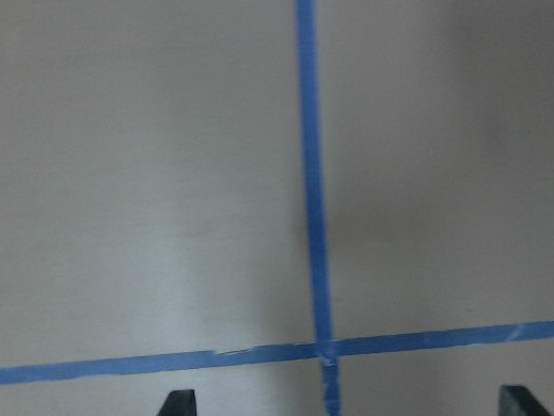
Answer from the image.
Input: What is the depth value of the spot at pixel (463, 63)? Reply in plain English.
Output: The distance between the camera and the spot at pixel (463, 63) comes out to 25.5 centimetres.
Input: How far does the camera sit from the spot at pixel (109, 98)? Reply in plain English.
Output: The distance between the camera and the spot at pixel (109, 98) comes out to 27.6 centimetres.
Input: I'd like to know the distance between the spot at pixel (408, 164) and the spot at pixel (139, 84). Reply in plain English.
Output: Taking depth into account, the spot at pixel (408, 164) and the spot at pixel (139, 84) are 15.1 centimetres apart.
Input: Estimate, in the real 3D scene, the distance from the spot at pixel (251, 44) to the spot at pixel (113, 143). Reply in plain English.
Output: A straight line from the spot at pixel (251, 44) to the spot at pixel (113, 143) would be 9.2 centimetres long.
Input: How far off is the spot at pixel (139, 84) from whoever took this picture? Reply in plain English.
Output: In camera coordinates, the spot at pixel (139, 84) has a depth of 27.3 centimetres.
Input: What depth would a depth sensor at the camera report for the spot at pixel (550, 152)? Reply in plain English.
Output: The estimated depth of the spot at pixel (550, 152) from the camera is 25.5 centimetres.
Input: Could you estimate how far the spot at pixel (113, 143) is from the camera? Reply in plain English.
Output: Relative to the camera, the spot at pixel (113, 143) sits at a depth of 27.8 centimetres.
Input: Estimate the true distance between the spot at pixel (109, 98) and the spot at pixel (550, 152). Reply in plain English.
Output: In the real scene, the spot at pixel (109, 98) and the spot at pixel (550, 152) are separated by 23.8 centimetres, point to point.
